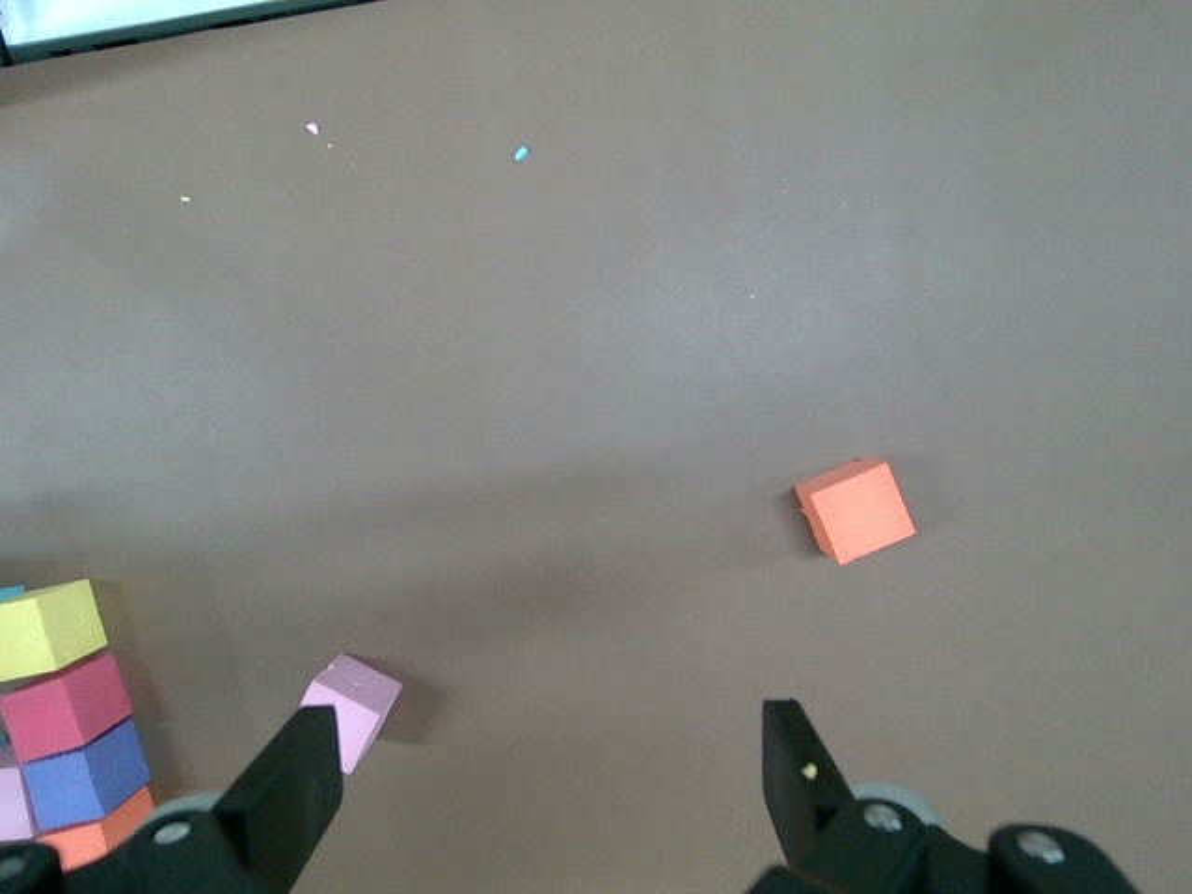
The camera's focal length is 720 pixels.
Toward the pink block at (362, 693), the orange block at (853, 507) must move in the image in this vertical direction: down.
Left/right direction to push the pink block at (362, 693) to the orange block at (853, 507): right.
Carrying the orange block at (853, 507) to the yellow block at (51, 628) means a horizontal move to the left in the frame.
